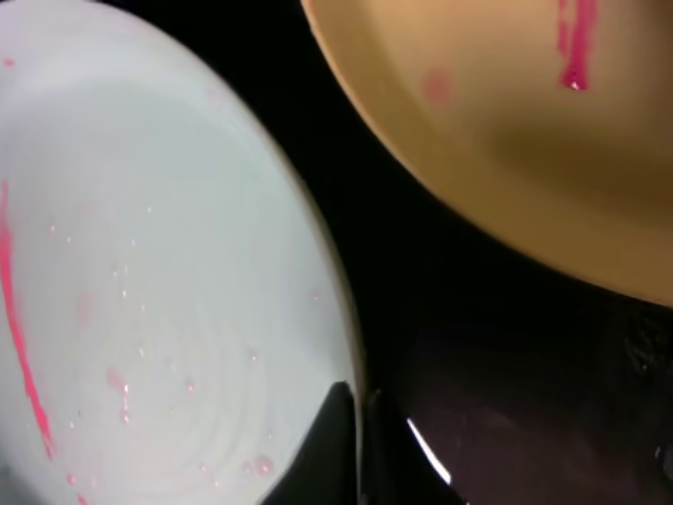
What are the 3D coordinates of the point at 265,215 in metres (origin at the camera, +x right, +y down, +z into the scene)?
(-0.018, -0.010, 0.120)

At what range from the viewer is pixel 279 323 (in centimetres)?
12.3

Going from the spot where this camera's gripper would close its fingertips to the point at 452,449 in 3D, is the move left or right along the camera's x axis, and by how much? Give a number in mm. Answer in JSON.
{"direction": "right", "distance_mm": 29}

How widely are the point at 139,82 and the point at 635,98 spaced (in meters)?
0.124

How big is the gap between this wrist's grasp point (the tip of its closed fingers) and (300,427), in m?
0.035

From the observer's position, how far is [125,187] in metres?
0.137

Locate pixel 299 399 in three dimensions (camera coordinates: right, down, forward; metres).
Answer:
(-0.010, 0.040, 0.124)

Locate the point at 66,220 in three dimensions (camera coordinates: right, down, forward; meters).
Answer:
(-0.088, -0.010, 0.149)

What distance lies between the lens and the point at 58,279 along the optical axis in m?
0.155

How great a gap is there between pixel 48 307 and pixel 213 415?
73mm

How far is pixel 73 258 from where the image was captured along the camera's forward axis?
0.493ft

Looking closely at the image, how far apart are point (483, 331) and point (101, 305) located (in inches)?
4.66

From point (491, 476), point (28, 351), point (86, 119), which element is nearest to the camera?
point (491, 476)

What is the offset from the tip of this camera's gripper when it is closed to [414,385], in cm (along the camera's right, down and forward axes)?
(1.8, 0.1, 2.5)

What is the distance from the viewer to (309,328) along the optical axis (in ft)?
0.392

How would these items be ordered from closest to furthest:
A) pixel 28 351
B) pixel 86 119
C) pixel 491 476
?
pixel 491 476 < pixel 86 119 < pixel 28 351

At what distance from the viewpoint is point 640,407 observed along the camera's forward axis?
10.2cm

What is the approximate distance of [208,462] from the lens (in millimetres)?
142

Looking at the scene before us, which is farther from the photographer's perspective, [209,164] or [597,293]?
[209,164]

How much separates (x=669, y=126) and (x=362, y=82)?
6.3cm

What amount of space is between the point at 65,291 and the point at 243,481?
0.086 meters

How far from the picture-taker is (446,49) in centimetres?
9.8

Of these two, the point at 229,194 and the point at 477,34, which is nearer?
the point at 477,34

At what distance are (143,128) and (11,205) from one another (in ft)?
0.216

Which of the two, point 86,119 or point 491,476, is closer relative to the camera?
point 491,476

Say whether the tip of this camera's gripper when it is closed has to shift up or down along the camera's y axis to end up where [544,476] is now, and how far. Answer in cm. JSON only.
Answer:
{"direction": "down", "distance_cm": 2.2}

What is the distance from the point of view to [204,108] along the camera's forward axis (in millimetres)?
122
